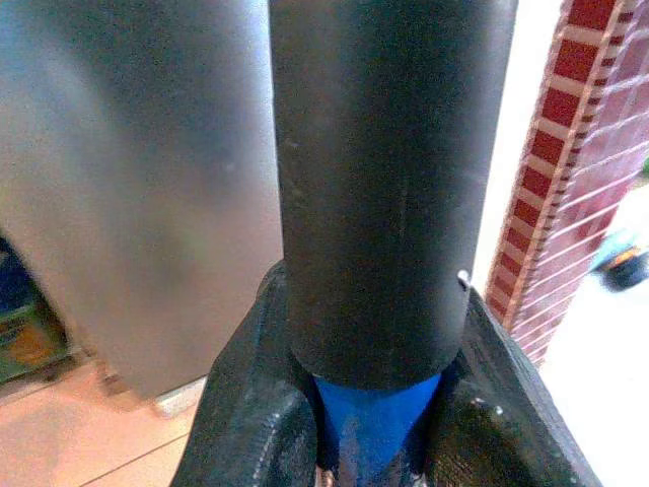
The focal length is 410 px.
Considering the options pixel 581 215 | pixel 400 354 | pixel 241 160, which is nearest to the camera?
pixel 400 354

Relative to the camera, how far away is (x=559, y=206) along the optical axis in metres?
0.506

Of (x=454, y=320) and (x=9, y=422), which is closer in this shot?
(x=454, y=320)

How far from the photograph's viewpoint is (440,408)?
63mm

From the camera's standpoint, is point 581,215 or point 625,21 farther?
point 581,215

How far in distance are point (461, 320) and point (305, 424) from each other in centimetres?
2.7

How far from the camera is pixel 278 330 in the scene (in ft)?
0.218

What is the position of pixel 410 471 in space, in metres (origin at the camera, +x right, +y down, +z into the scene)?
(0.014, 0.038, 0.067)

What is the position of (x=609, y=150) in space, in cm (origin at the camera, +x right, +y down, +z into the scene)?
(33.3, -10.4, 47.8)

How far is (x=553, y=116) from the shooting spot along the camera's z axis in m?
0.470

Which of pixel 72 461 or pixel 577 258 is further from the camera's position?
pixel 72 461

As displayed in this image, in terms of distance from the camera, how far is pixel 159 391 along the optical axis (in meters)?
0.854

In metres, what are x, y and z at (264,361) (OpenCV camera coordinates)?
(-0.009, 0.018, 0.061)

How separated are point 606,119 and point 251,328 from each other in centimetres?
50.8

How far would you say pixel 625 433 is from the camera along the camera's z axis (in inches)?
30.98

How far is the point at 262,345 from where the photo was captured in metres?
0.063

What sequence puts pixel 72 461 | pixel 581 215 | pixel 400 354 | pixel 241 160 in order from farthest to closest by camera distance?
pixel 72 461 > pixel 241 160 > pixel 581 215 > pixel 400 354

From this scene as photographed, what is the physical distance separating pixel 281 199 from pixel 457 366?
0.037 metres

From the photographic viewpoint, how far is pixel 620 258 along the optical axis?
39.83 inches

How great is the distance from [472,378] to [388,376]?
13mm

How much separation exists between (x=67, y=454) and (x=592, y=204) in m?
1.067

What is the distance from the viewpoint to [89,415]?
90.8 cm

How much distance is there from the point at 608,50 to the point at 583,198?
0.613 feet
